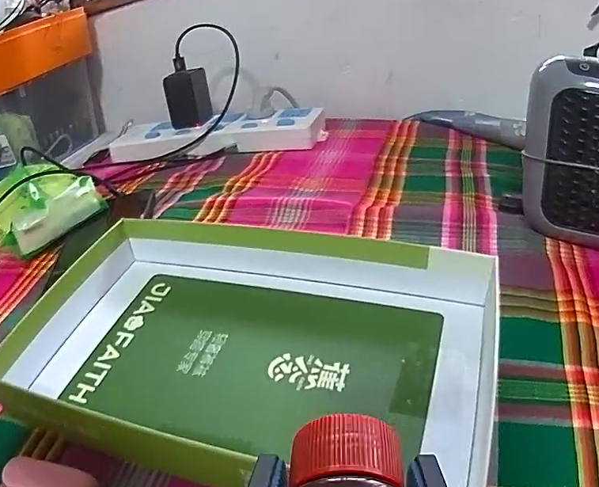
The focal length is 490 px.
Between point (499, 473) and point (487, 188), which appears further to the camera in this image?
point (487, 188)

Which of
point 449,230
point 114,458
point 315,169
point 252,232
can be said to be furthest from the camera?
point 315,169

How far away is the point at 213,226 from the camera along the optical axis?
29.2cm

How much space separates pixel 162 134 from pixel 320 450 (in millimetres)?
511

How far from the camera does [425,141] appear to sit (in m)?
0.496

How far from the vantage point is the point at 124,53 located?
0.654 metres

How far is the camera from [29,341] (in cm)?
23.6

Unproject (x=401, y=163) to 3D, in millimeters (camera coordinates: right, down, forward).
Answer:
(94, -77, 449)

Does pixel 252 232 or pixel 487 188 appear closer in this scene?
pixel 252 232

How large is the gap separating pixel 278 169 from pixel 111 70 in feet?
1.287

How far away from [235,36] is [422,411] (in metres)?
0.542

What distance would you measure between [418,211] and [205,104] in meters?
0.310

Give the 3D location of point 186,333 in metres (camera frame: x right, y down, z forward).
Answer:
(-0.063, 0.048, 0.260)

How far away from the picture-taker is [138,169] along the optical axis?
53.1 cm

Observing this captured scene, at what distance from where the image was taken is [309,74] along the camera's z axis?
588 mm

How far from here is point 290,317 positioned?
26.2cm

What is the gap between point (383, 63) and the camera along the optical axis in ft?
1.808

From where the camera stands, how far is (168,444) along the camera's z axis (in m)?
0.164

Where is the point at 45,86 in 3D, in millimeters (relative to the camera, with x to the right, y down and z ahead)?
(-345, -230, 581)

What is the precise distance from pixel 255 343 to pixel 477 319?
119mm

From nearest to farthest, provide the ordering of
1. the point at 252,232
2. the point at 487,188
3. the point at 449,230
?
the point at 252,232
the point at 449,230
the point at 487,188

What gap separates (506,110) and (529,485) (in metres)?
0.466

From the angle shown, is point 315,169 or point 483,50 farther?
point 483,50
